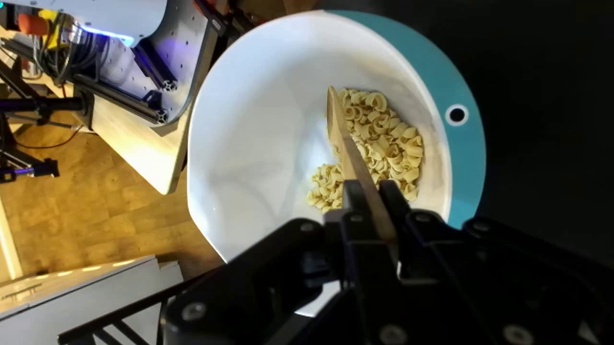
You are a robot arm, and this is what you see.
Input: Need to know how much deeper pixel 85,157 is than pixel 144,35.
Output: About 187.0 cm.
